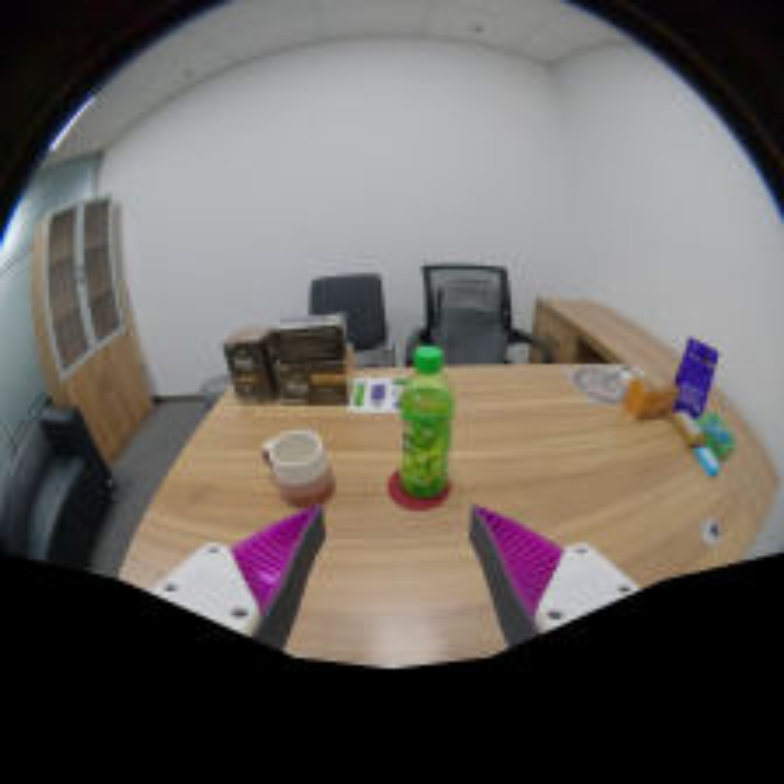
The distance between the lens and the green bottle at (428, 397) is 33 centimetres.
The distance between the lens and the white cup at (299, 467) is 36 centimetres.
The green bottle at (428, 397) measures 5 centimetres across.
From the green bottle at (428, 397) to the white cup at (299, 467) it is 18 centimetres.
